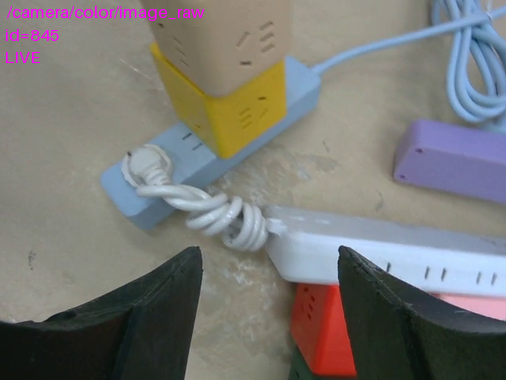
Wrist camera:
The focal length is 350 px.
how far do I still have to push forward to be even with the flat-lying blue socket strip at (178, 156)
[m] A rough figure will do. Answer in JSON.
{"result_m": 0.10}
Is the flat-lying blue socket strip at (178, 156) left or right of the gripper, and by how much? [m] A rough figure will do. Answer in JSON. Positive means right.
{"right_m": -0.06}
